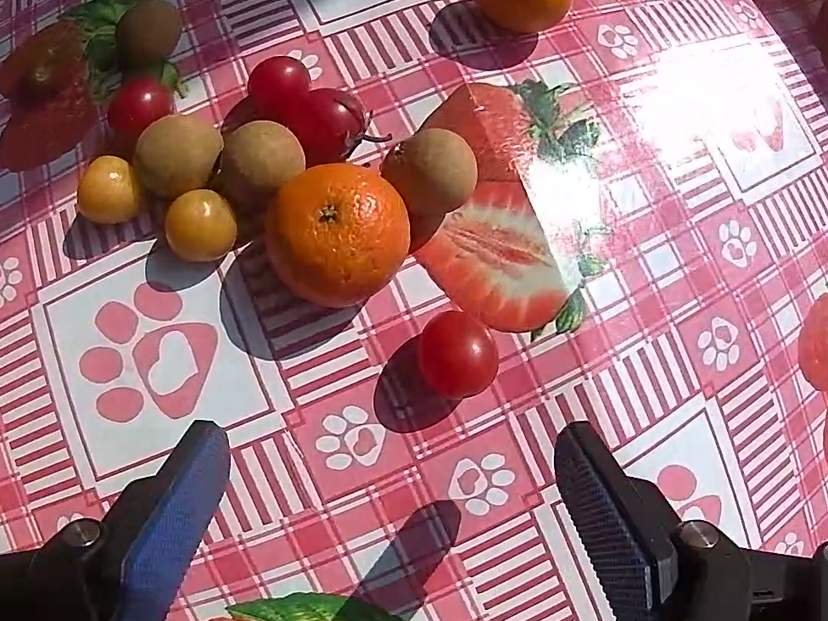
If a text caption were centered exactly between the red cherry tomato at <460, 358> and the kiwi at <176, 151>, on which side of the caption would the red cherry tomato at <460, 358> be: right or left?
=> Right
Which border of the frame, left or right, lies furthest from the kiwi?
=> Right
